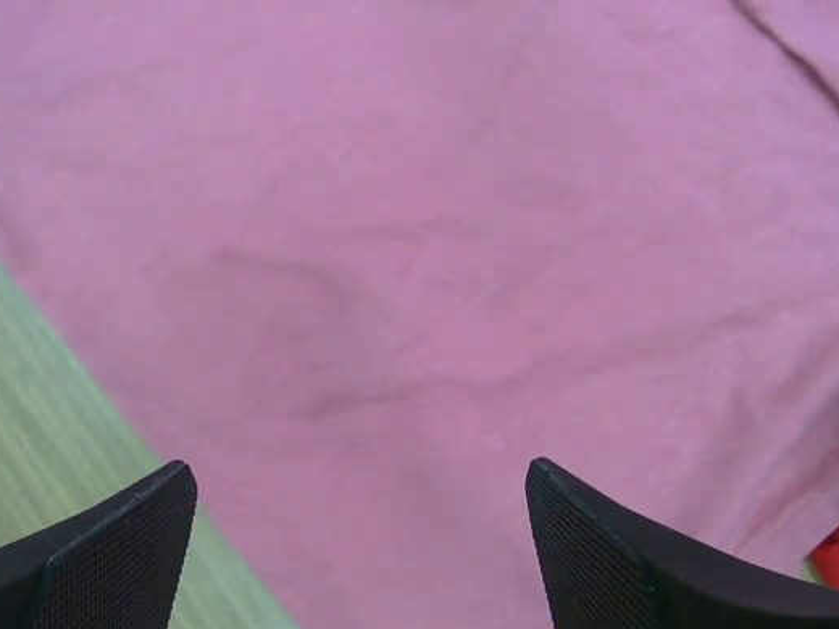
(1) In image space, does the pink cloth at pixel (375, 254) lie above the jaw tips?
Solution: Yes.
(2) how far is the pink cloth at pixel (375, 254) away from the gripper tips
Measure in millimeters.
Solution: Around 152 millimeters to the pink cloth at pixel (375, 254).
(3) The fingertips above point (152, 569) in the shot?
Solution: Yes.
